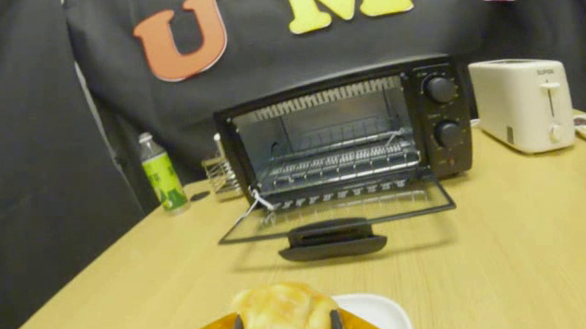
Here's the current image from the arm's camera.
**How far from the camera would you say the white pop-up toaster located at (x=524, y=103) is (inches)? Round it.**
13

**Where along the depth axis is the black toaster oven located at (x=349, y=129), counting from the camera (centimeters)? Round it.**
60

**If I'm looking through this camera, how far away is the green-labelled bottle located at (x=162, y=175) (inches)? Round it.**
22

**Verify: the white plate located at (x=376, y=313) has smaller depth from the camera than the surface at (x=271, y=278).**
Yep.

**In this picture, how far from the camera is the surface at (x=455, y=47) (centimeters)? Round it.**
64

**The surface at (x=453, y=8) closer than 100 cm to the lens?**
Yep.

